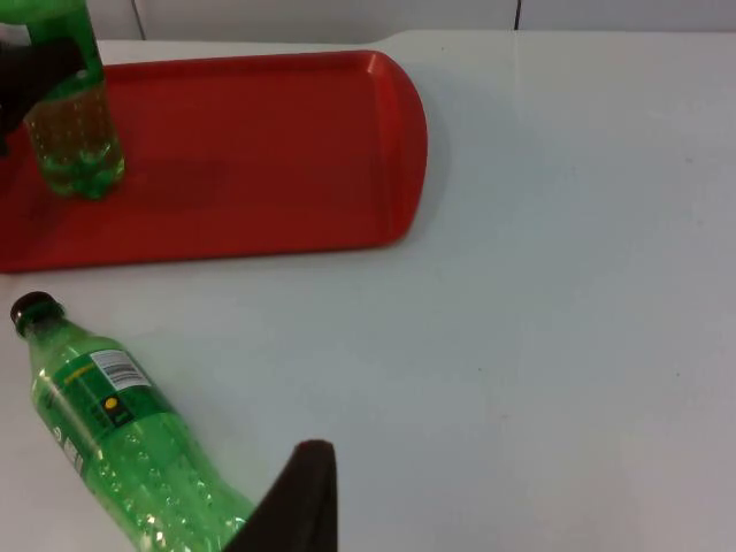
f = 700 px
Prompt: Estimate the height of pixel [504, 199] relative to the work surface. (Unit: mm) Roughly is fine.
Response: Approx. 0 millimeters.

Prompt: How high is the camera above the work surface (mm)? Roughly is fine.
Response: Approx. 383 millimeters.

